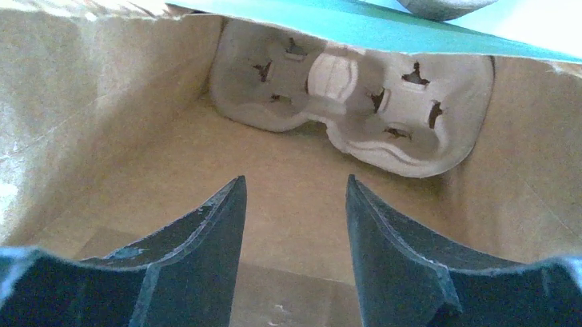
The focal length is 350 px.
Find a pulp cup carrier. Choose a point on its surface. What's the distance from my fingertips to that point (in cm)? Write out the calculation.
Where the fingertips would meet: at (294, 186), depth ≈ 14.9 cm
Pulp cup carrier: at (352, 107), depth ≈ 27.6 cm
Ahead = object depth − fingertip depth = 27.6 − 14.9 = 12.7 cm
Right of the fingertips ≈ 4.5 cm
Down from the fingertips ≈ -4.9 cm
Straight-line distance = √(ahead² + right² + down²) = √(12.7² + 4.5² + (-4.9)²) = 14.3 cm
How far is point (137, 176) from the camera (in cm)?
21.0
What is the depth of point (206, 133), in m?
0.261
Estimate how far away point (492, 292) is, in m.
0.043
